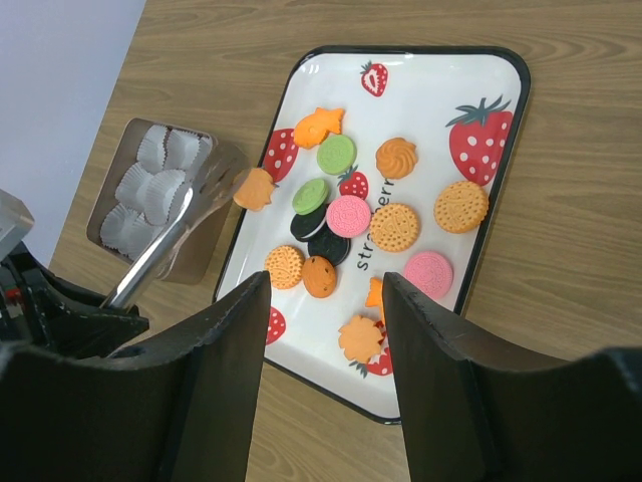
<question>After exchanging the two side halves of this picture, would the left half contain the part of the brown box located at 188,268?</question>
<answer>no</answer>
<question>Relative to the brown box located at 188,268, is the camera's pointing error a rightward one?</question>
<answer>yes</answer>
